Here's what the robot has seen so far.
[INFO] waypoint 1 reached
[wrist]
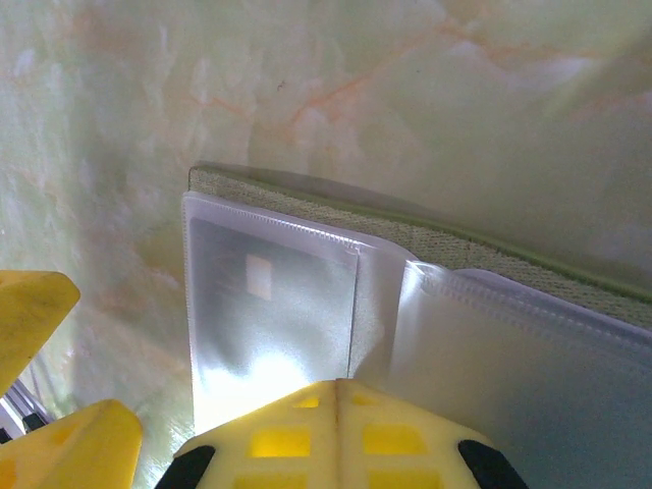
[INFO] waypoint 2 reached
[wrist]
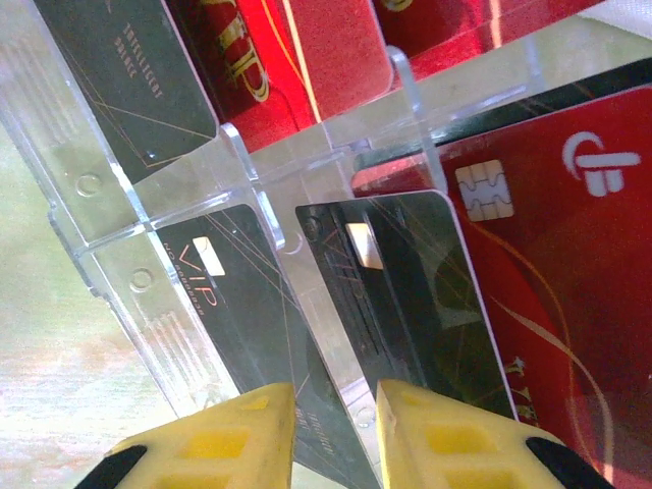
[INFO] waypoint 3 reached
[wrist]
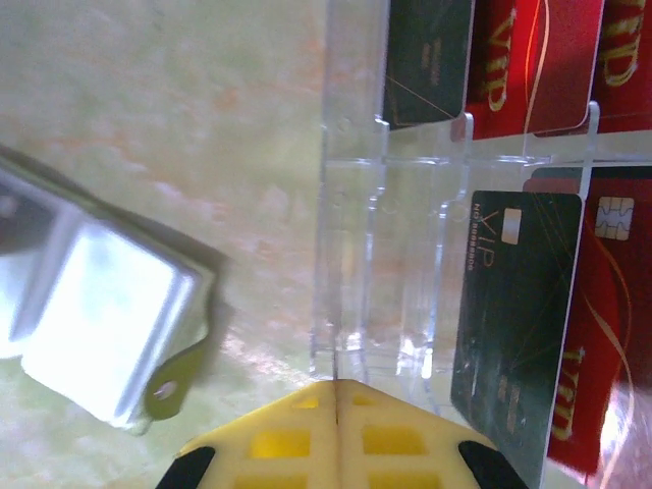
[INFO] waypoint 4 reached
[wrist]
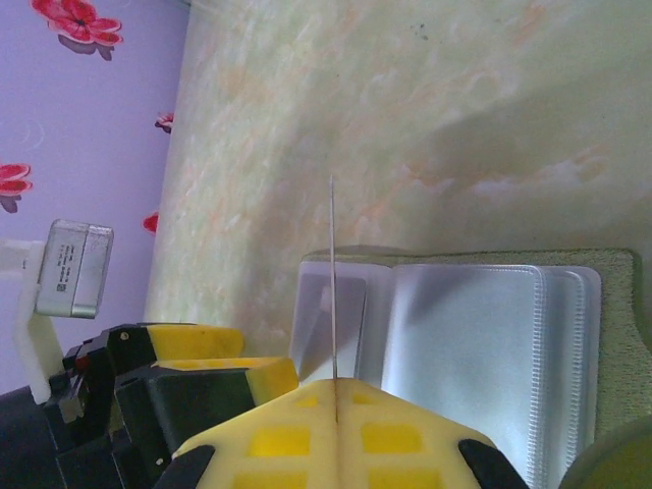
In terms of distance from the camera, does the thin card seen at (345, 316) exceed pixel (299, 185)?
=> No.
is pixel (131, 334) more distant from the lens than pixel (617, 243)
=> Yes.
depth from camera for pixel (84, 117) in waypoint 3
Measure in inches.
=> 8.3 inches.
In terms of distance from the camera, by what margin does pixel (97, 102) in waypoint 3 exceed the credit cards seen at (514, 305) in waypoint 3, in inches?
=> Close to 3.4 inches.
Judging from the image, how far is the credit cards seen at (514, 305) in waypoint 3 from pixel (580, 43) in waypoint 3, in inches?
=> Around 2.9 inches.
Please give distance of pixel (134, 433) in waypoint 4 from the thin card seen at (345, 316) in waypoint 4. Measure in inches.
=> They're about 3.6 inches apart.
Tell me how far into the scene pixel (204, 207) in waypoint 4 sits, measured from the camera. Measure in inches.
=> It's 15.7 inches away.
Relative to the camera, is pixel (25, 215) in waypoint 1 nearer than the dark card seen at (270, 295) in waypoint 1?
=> No.
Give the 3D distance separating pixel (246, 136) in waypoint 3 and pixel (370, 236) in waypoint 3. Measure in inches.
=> It comes to 3.2 inches.
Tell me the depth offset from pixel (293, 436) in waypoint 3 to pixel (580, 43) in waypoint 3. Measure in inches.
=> By about 1.1 inches.
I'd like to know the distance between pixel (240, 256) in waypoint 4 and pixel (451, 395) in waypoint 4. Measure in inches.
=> ~8.4 inches
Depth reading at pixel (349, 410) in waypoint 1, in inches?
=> Depth: 2.9 inches.
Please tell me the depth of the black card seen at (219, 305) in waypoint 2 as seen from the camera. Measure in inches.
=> 4.3 inches from the camera.
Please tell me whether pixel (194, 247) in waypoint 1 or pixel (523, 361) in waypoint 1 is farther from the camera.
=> Pixel (194, 247) in waypoint 1 is further away.
